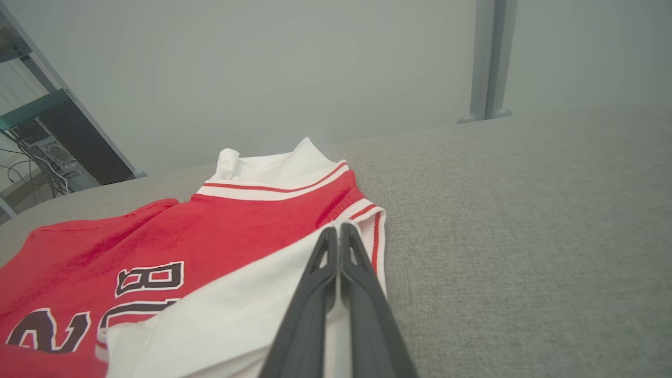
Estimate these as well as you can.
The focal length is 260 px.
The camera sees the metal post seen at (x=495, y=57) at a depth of 48.6 cm.
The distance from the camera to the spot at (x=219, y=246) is 19.2 cm.
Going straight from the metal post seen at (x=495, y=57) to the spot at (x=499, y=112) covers 11.4 cm.
